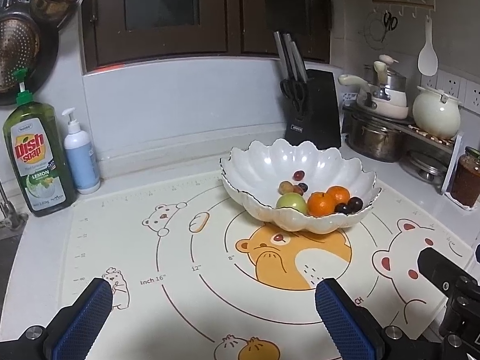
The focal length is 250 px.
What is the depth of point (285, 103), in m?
0.663
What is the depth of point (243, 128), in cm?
65.5
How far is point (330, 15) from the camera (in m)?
0.603
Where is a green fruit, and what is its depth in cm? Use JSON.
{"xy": [288, 197], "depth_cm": 36.7}
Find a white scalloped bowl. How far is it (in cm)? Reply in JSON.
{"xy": [252, 175], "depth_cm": 49.8}
